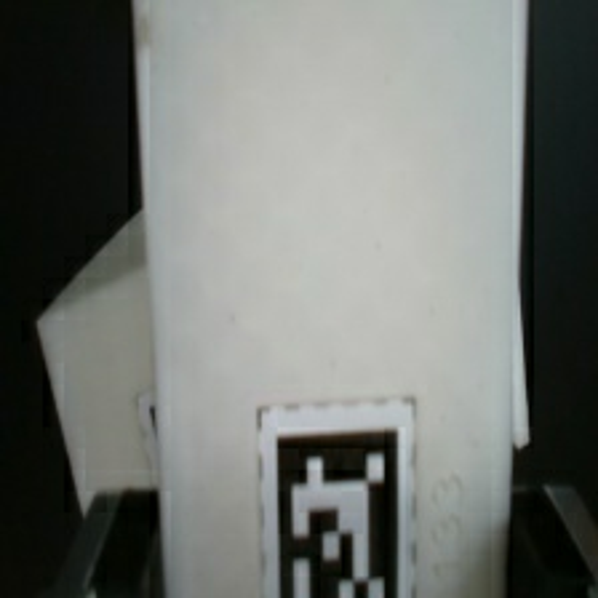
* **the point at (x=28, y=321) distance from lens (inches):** 8.9
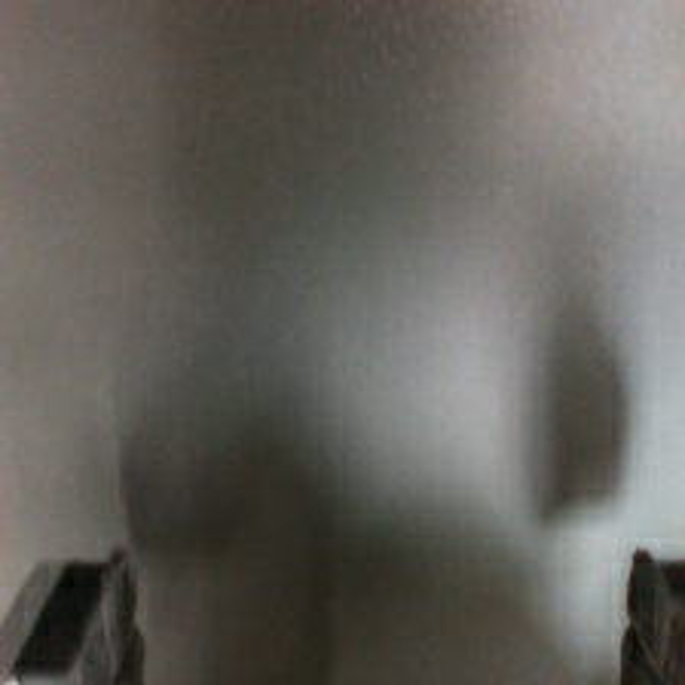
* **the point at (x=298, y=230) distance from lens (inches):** 3.1
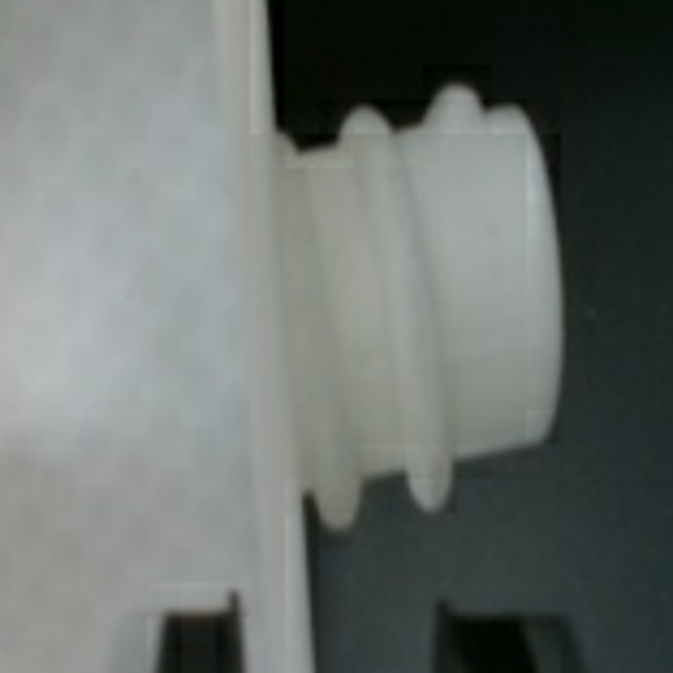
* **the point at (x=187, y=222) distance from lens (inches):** 3.8
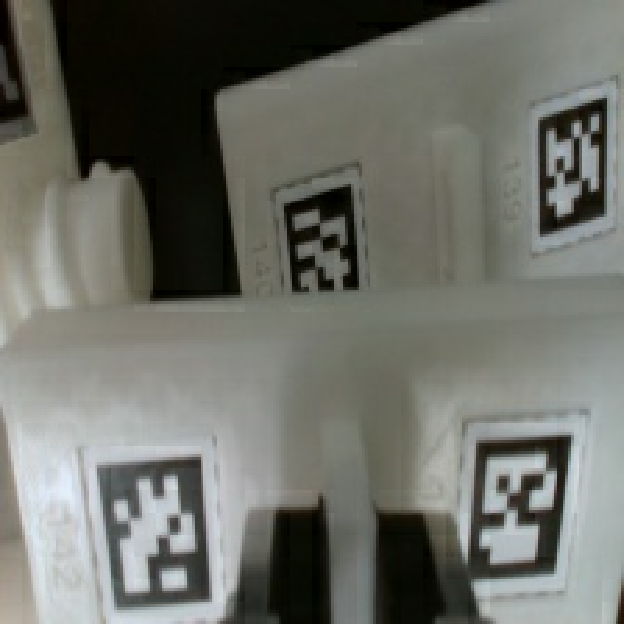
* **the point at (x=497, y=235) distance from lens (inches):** 5.2
